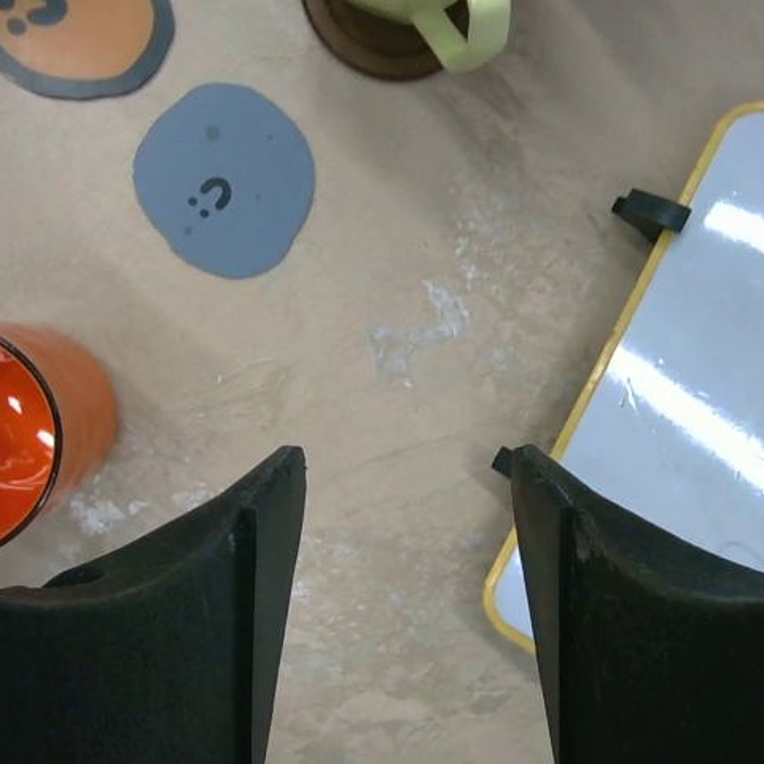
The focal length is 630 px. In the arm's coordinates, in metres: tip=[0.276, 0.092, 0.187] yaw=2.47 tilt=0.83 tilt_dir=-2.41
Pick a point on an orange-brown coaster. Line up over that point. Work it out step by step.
Orange-brown coaster: pixel (64, 48)
Where the gripper would land: (348, 395)
Error right in the image ≈ -0.129 m
Error up in the image ≈ 0.163 m
Image right, in the arm's axes = (cos(yaw), sin(yaw)) = (cos(2.47), sin(2.47)) = (-0.783, 0.622)
Image up, in the arm's axes = (-sin(yaw), cos(yaw)) = (-0.622, -0.783)
Move = error right · image right + error up · image up = -0.129 · (-0.783, 0.622) + 0.163 · (-0.622, -0.783) = (0.000, -0.208) m
Goal = tip + move = (0.276, 0.092) + (0.000, -0.208) = (0.276, -0.116) m
Length of the move = √(0.000² + (-0.208)²) = 0.208 m
Lined up to begin with (within 0.02 m)? 0.208 ≥ 0.02, so no
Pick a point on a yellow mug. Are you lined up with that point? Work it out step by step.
Yellow mug: pixel (460, 54)
Where the gripper would land: (348, 395)
Error right in the image ≈ 0.037 m
Error up in the image ≈ 0.137 m
Image right, in the arm's axes = (cos(yaw), sin(yaw)) = (cos(2.47), sin(2.47)) = (-0.783, 0.622)
Image up, in the arm's axes = (-sin(yaw), cos(yaw)) = (-0.622, -0.783)
Move = error right · image right + error up · image up = 0.037 · (-0.783, 0.622) + 0.137 · (-0.622, -0.783) = (-0.114, -0.084) m
Goal = tip + move = (0.276, 0.092) + (-0.114, -0.084) = (0.162, 0.008) m
Length of the move = √((-0.114)² + (-0.084)²) = 0.142 m
Lined up (within 0.02 m)? 0.142 ≥ 0.02, so no
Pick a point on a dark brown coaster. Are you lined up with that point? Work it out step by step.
Dark brown coaster: pixel (376, 46)
Where the gripper would land: (348, 395)
Error right in the image ≈ 0.014 m
Error up in the image ≈ 0.171 m
Image right, in the arm's axes = (cos(yaw), sin(yaw)) = (cos(2.47), sin(2.47)) = (-0.783, 0.622)
Image up, in the arm's axes = (-sin(yaw), cos(yaw)) = (-0.622, -0.783)
Move = error right · image right + error up · image up = 0.014 · (-0.783, 0.622) + 0.171 · (-0.622, -0.783) = (-0.117, -0.125) m
Goal = tip + move = (0.276, 0.092) + (-0.117, -0.125) = (0.159, -0.033) m
Length of the move = √((-0.117)² + (-0.125)²) = 0.171 m
Lined up (within 0.02 m)? 0.171 ≥ 0.02, so no
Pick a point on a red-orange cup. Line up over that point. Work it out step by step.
Red-orange cup: pixel (5, 406)
Where the gripper would land: (348, 395)
Error right in the image ≈ -0.160 m
Error up in the image ≈ -0.002 m
Image right, in the arm's axes = (cos(yaw), sin(yaw)) = (cos(2.47), sin(2.47)) = (-0.783, 0.622)
Image up, in the arm's axes = (-sin(yaw), cos(yaw)) = (-0.622, -0.783)
Move = error right · image right + error up · image up = -0.160 · (-0.783, 0.622) + (-0.002) · (-0.622, -0.783) = (0.127, -0.098) m
Goal = tip + move = (0.276, 0.092) + (0.127, -0.098) = (0.403, -0.006) m
Length of the move = √(0.127² + (-0.098)²) = 0.160 m
Lined up to begin with (within 0.02 m)? 0.160 ≥ 0.02, so no
